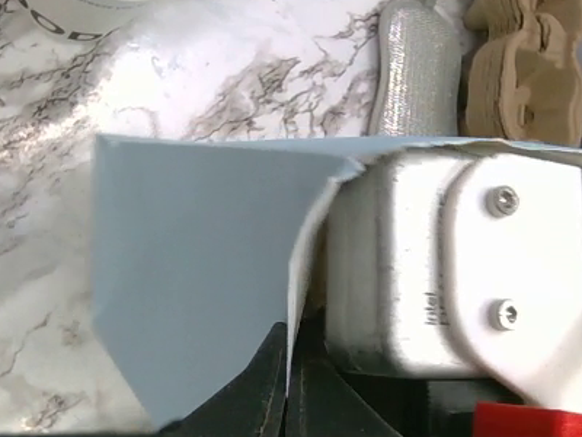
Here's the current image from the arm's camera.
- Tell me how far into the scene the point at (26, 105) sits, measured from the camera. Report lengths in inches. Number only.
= 13.6
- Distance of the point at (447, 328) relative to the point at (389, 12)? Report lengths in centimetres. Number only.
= 42.5
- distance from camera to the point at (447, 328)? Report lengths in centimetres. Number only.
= 9.5
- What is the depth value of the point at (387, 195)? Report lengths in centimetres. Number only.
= 9.9
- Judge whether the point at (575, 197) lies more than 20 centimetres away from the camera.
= no
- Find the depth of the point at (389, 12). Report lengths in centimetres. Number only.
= 47.4
